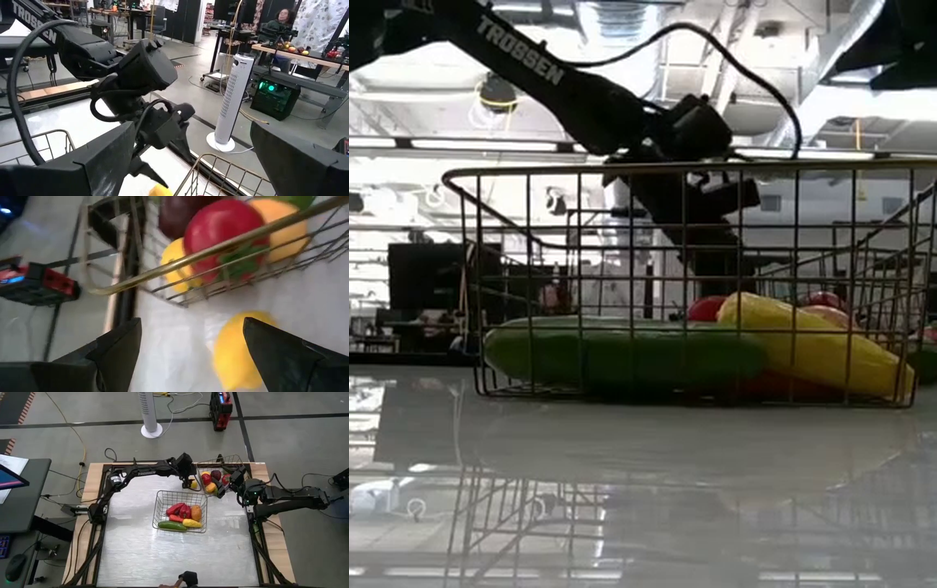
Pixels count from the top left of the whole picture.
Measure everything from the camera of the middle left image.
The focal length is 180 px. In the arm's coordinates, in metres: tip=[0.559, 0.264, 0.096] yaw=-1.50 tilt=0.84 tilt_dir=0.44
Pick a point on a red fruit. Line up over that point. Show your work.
Red fruit: pixel (224, 229)
Where the gripper would land: (216, 345)
Offset right in the picture ≈ 0.026 m
Offset up in the picture ≈ 0.062 m
Picture right, in the arm's axes = (cos(yaw), sin(yaw)) = (cos(-1.50), sin(-1.50)) = (0.071, -0.997)
Picture up, in the arm's axes = (-sin(yaw), cos(yaw)) = (0.997, 0.071)
Move = offset right · picture right + offset up · picture up = 0.026 · (0.071, -0.997) + 0.062 · (0.997, 0.071) = (0.064, -0.022) m
Target = tip + move = (0.559, 0.264) + (0.064, -0.022) = (0.623, 0.242) m
Length of the move = √(0.064² + (-0.022)²) = 0.068 m
Lined up before moving (within 0.02 m)? 0.068 ≥ 0.02, so no
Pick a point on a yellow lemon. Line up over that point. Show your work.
Yellow lemon: pixel (239, 351)
Where the gripper would land: (216, 345)
Offset right in the picture ≈ 0.023 m
Offset up in the picture ≈ -0.012 m
Picture right, in the arm's axes = (cos(yaw), sin(yaw)) = (cos(-1.50), sin(-1.50)) = (0.071, -0.997)
Picture up, in the arm's axes = (-sin(yaw), cos(yaw)) = (0.997, 0.071)
Move = offset right · picture right + offset up · picture up = 0.023 · (0.071, -0.997) + (-0.012) · (0.997, 0.071) = (-0.010, -0.024) m
Target = tip + move = (0.559, 0.264) + (-0.010, -0.024) = (0.549, 0.240) m
Length of the move = √((-0.010)² + (-0.024)²) = 0.026 m
Lined up before moving (within 0.02 m)? 0.026 ≥ 0.02, so no
